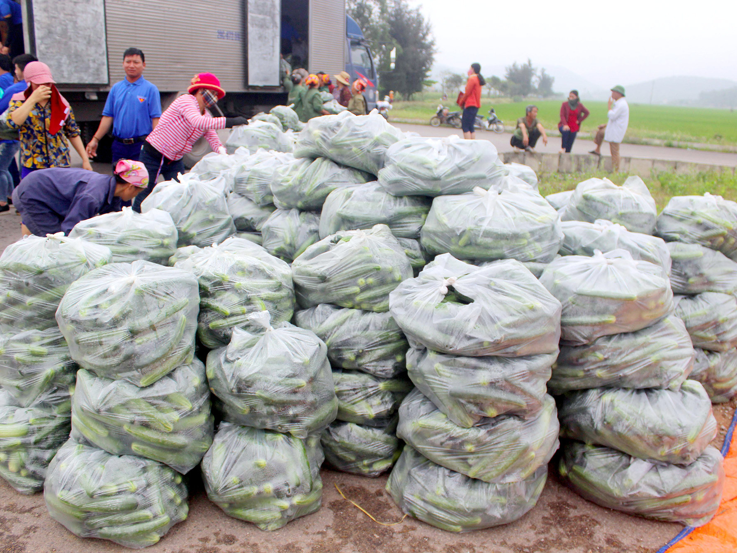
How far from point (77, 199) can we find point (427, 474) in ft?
8.68

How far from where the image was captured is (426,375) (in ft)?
7.27

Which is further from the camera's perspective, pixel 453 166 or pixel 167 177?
pixel 167 177

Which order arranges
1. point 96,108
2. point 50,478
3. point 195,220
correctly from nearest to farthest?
1. point 50,478
2. point 195,220
3. point 96,108

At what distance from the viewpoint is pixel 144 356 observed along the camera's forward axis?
6.70 feet

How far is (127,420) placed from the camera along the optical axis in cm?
204

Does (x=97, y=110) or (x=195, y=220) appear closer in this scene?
(x=195, y=220)

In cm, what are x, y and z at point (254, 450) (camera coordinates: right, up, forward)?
(-47, -72, 220)

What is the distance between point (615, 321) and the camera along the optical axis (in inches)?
90.1

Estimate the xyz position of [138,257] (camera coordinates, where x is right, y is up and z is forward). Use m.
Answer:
(-1.17, 0.09, 2.69)

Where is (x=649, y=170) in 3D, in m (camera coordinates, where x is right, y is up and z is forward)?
(4.63, 1.75, 8.94)

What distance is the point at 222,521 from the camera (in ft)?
7.36

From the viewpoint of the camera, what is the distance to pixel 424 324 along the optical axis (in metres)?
2.16

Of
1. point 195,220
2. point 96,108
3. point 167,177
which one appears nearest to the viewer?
point 195,220

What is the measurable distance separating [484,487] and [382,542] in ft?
1.55

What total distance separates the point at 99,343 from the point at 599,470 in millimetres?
2171

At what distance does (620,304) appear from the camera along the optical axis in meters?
2.26

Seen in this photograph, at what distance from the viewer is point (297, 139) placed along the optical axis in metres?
3.46

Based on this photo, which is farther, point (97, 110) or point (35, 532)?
point (97, 110)

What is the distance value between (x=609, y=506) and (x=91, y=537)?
2.19 metres

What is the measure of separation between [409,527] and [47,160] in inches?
176

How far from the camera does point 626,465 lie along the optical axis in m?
2.36

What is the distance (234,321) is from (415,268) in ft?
3.48
